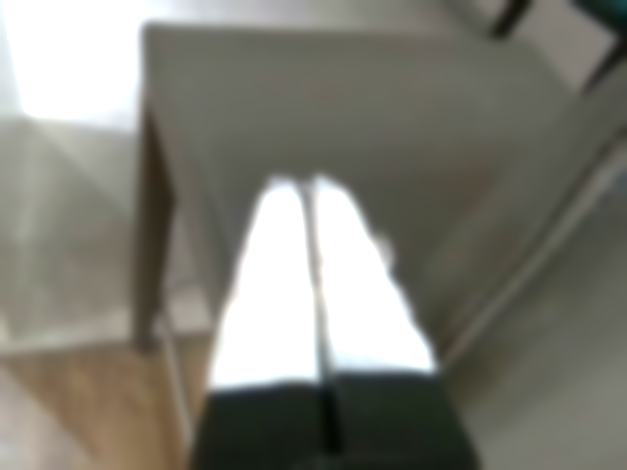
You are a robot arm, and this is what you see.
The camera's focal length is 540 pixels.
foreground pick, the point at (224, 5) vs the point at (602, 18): the point at (602, 18)
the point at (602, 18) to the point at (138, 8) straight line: 129.4 cm
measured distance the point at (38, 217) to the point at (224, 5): 108.8 cm
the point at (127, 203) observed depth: 107.4 cm
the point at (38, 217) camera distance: 98.8 cm
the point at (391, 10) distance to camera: 202.7 cm
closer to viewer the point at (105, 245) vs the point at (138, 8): the point at (105, 245)
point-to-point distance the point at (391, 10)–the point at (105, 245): 150.9 cm
